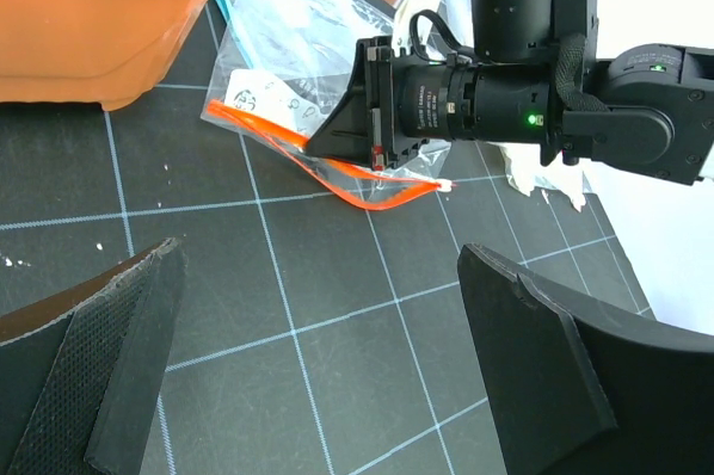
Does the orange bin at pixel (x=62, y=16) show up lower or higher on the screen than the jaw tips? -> higher
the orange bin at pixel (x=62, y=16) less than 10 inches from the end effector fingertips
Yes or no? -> yes
